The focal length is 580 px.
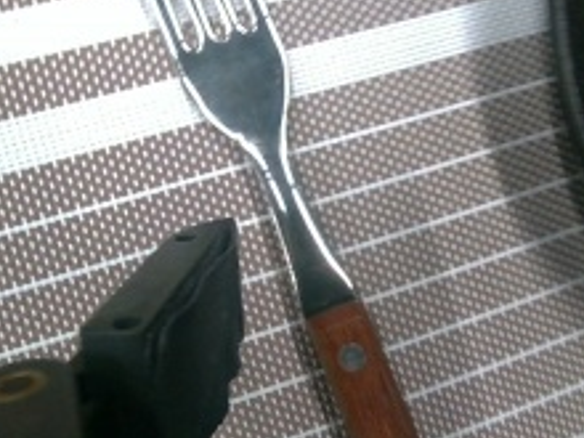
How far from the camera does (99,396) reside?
0.069m

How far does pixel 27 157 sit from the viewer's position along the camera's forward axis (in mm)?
135

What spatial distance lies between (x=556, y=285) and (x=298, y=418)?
70 millimetres

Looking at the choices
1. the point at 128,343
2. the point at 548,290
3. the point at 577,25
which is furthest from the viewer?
the point at 548,290

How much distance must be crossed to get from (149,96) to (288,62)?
32 millimetres

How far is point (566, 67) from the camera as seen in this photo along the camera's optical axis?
114 mm

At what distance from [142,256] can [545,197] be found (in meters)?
0.097

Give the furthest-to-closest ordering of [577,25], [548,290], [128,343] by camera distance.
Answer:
[548,290], [577,25], [128,343]

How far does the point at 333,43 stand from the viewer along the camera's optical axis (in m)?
0.135

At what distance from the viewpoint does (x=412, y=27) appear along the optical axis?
0.135 m

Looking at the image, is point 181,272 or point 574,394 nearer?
point 181,272

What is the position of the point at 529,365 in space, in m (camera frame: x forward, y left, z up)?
(0.135, -0.059, -0.036)

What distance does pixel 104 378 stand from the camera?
68 millimetres

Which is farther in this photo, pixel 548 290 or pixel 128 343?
pixel 548 290

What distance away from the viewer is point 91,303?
13.6 centimetres

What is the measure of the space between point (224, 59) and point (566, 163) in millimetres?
86

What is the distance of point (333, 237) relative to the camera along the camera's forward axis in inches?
5.34

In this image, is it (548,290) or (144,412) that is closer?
(144,412)

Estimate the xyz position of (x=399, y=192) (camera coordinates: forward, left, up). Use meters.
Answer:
(0.135, -0.026, 0.006)

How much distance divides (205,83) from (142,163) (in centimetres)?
2.3

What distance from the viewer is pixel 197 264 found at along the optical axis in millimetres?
84

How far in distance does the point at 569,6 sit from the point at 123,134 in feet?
0.331

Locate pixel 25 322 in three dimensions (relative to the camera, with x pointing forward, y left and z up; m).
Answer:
(0.136, 0.057, -0.023)
